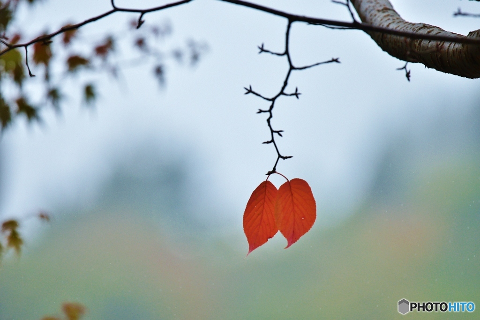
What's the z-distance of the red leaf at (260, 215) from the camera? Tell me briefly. About 527 millimetres.
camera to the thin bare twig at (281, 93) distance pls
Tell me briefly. 493 millimetres, roughly.
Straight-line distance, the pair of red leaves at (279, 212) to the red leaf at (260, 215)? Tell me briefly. They're about 22 millimetres apart.
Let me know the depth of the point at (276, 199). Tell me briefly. Roughly 521 millimetres from the viewpoint.
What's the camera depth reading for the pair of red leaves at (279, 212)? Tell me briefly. I'd say 516 millimetres.
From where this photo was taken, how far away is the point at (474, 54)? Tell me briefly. I'd say 442 millimetres.
